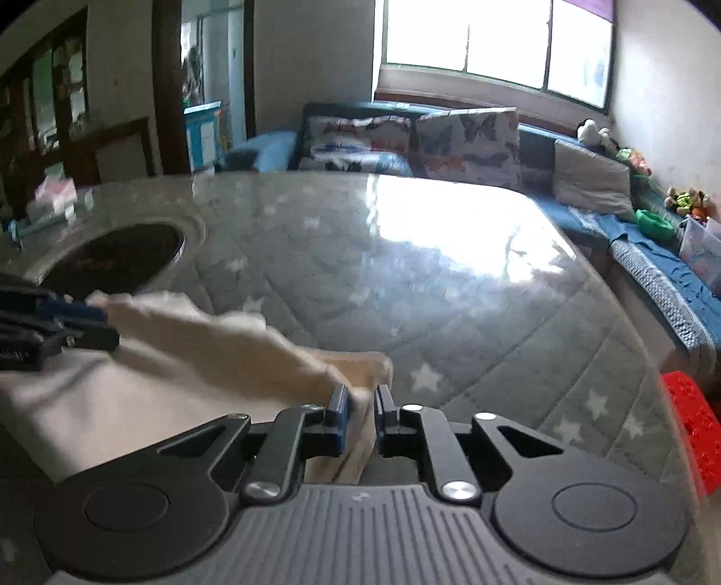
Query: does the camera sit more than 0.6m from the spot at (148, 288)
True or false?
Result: False
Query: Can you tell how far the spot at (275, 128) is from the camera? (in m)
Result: It's roughly 1.858m from the lens.
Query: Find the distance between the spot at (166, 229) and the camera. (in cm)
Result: Its depth is about 37.3cm.
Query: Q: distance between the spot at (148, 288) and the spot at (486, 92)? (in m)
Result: I get 2.663m.
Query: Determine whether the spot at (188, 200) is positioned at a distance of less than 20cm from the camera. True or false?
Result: False
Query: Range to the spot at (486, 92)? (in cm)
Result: Close to 199.9cm.
